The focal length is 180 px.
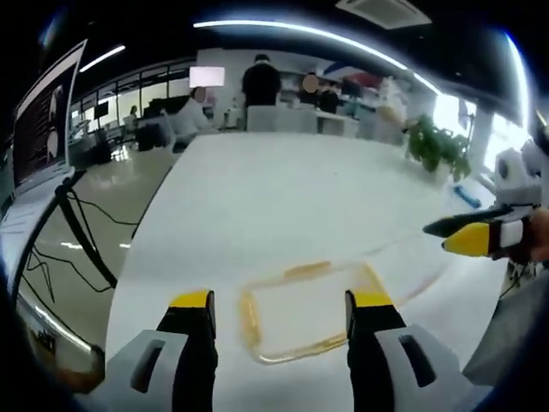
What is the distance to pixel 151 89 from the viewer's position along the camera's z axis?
296.8 cm

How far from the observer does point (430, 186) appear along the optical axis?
0.569 m

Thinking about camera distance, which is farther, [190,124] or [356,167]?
[190,124]

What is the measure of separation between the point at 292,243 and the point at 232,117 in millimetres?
2654

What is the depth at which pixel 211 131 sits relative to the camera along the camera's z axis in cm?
189.6

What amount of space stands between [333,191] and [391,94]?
140.8 cm

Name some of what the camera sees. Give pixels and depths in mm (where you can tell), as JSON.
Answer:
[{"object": "long white table", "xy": [283, 197], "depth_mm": 402}, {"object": "green potted plant", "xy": [437, 146]}]

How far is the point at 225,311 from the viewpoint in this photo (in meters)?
0.186

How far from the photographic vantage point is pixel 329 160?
0.643 metres

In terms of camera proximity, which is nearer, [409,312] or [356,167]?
[409,312]

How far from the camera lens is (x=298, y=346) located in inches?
6.12

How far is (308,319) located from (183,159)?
0.654 meters

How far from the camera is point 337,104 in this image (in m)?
3.528

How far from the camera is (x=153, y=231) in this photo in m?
0.284

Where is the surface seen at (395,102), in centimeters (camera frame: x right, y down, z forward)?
(99.8, -90.4, 114.1)

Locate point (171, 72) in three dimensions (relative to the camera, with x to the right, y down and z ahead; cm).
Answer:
(-262.9, -330.1, 294.6)

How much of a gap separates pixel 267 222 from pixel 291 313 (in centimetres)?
17.3

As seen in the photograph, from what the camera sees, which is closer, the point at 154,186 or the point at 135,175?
the point at 154,186
